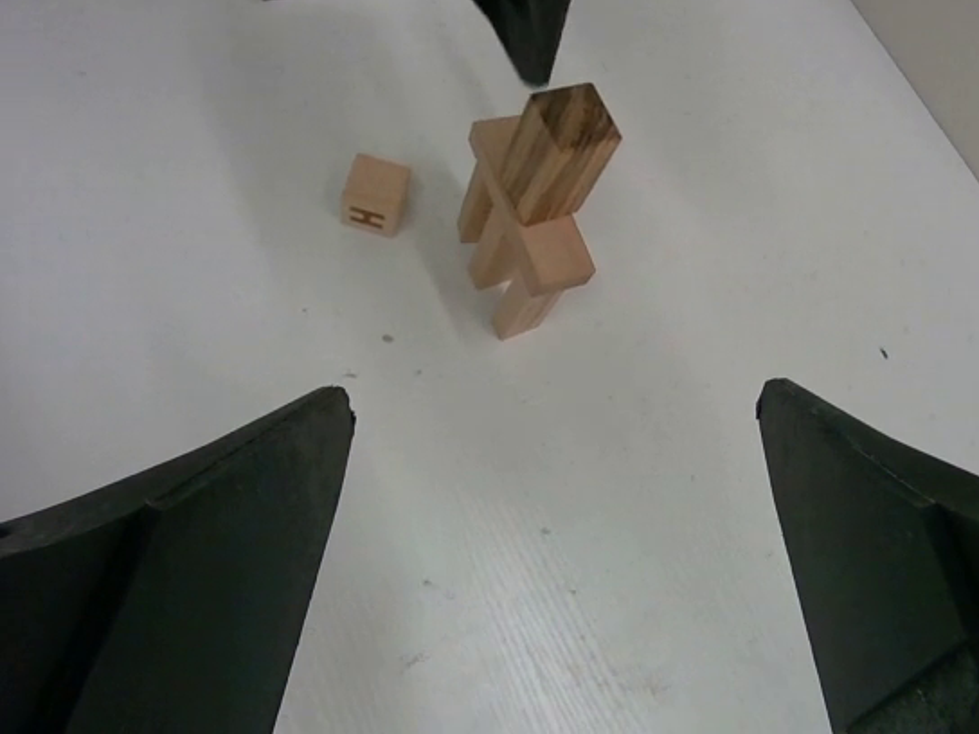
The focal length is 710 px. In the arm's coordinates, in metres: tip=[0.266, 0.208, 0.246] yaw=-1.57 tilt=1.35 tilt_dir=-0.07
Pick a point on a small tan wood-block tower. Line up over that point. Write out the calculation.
Small tan wood-block tower: pixel (542, 159)
Spot straight below the gripper: (418, 549)
Gap right in the image ≈ 0.019 m
Gap up in the image ≈ 0.133 m
Image right, in the arm's axes = (cos(yaw), sin(yaw)) = (cos(-1.57), sin(-1.57)) = (0.001, -1.000)
Image up, in the arm's axes = (-sin(yaw), cos(yaw)) = (1.000, 0.001)
Move = gap right * image right + gap up * image up = 0.019 * (0.001, -1.000) + 0.133 * (1.000, 0.001) = (0.133, -0.019) m
Goal = tip + move = (0.266, 0.208) + (0.133, -0.019) = (0.399, 0.189) m
Distance to move = sqrt(0.133^2 + (-0.019)^2) = 0.134 m
Lined up already (within 0.02 m)? 0.134 >= 0.02, so no
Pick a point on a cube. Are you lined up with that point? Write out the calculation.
Cube: pixel (373, 198)
Spot straight below the gripper: (418, 549)
Gap right in the image ≈ -0.045 m
Gap up in the image ≈ 0.169 m
Image right, in the arm's axes = (cos(yaw), sin(yaw)) = (cos(-1.57), sin(-1.57)) = (0.001, -1.000)
Image up, in the arm's axes = (-sin(yaw), cos(yaw)) = (1.000, 0.001)
Move = gap right * image right + gap up * image up = -0.045 * (0.001, -1.000) + 0.169 * (1.000, 0.001) = (0.169, 0.045) m
Goal = tip + move = (0.266, 0.208) + (0.169, 0.045) = (0.435, 0.253) m
Distance to move = sqrt(0.169^2 + 0.045^2) = 0.175 m
Lined up (within 0.02 m)? 0.175 >= 0.02, so no
